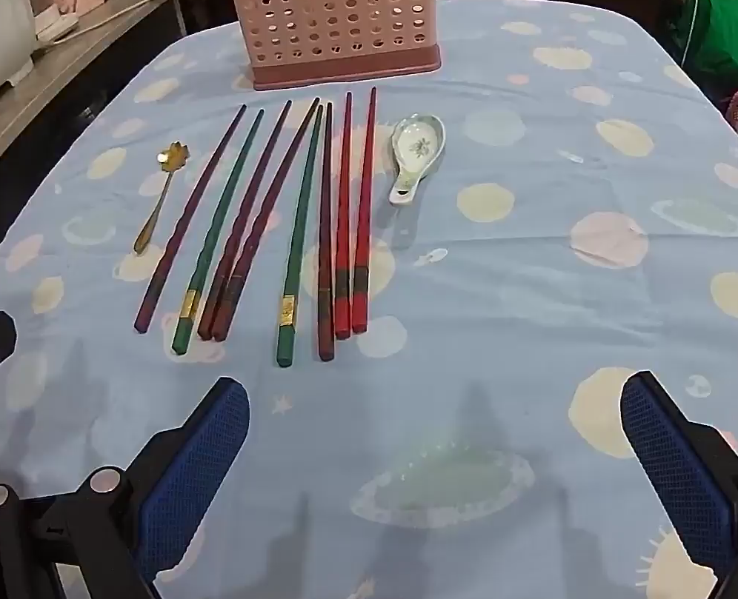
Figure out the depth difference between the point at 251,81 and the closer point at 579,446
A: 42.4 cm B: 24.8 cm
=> B
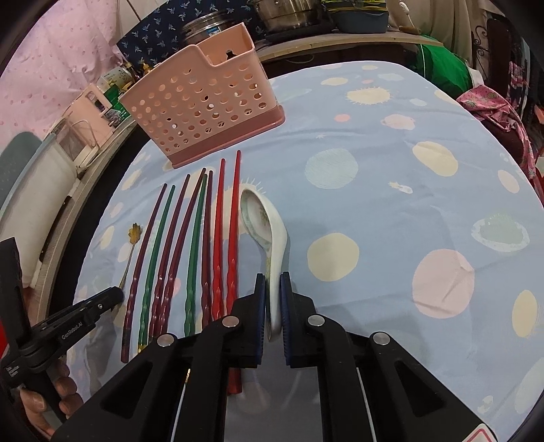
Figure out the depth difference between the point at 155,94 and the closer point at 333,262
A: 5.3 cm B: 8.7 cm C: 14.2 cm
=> A
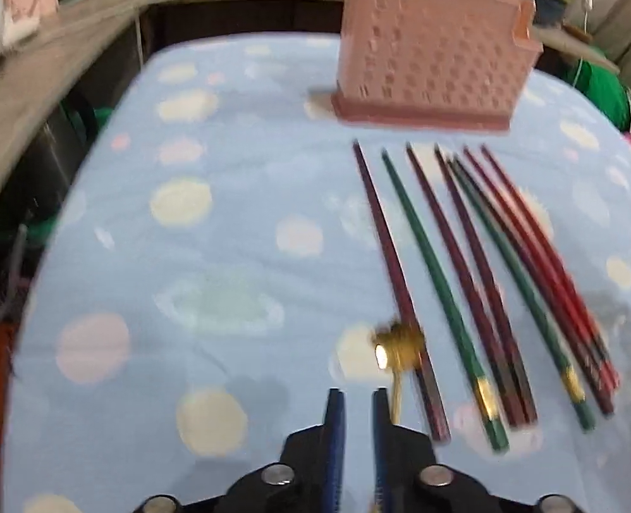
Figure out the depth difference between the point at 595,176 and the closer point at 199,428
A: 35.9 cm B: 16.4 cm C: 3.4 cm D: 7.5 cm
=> B
